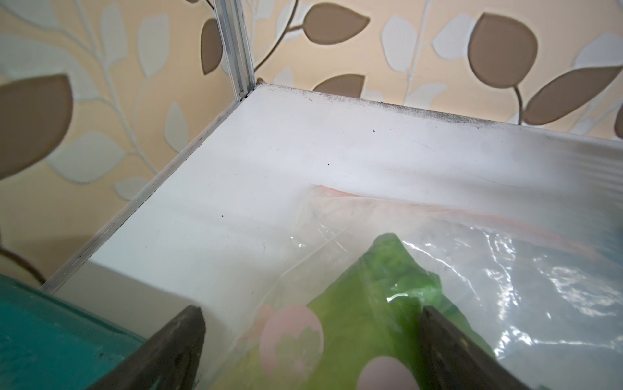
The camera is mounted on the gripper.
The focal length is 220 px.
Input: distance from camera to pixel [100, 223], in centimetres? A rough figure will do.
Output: 25cm
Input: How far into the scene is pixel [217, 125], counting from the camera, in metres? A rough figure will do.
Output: 0.34m
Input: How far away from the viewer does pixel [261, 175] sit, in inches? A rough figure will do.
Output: 11in
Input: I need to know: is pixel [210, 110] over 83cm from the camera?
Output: no
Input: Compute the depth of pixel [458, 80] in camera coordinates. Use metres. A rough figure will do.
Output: 0.35m
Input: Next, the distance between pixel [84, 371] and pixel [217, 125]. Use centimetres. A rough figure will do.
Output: 30cm
